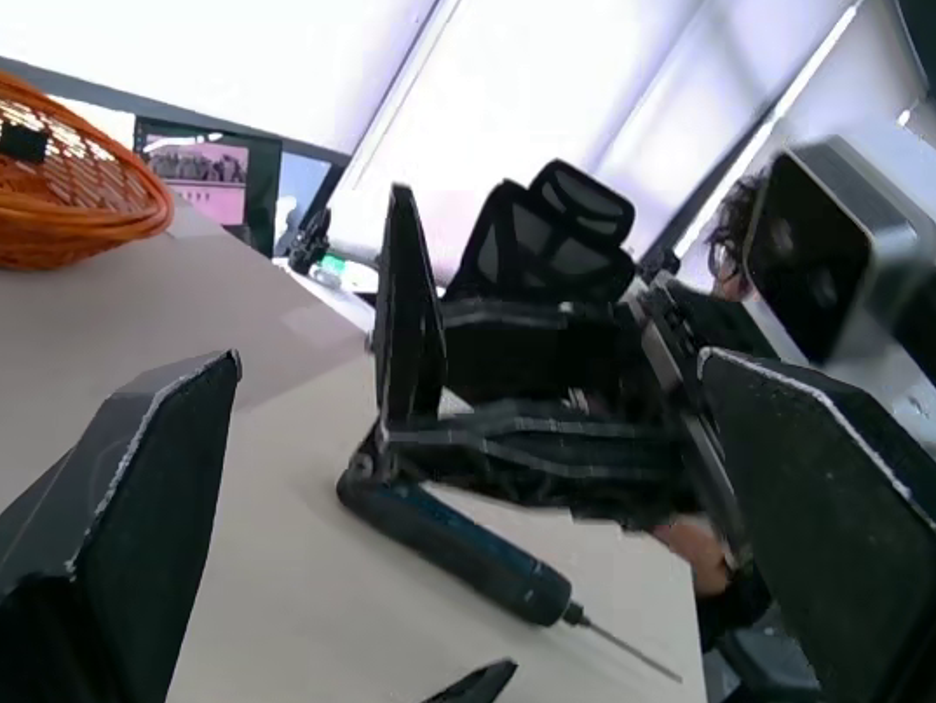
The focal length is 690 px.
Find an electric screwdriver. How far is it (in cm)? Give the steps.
Pixel: (455, 543)
Endpoints: (496, 603), (526, 553)
Size in the image = sqrt((526 - 496)**2 + (603 - 553)**2) = 58 px
Real size ~ 3.8 cm
Depth = focal length * real size / size in the image = 690 * 3.8 / 58 = 45.2 cm
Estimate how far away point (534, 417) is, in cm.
15.0
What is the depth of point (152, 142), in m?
0.89
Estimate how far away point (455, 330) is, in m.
0.19
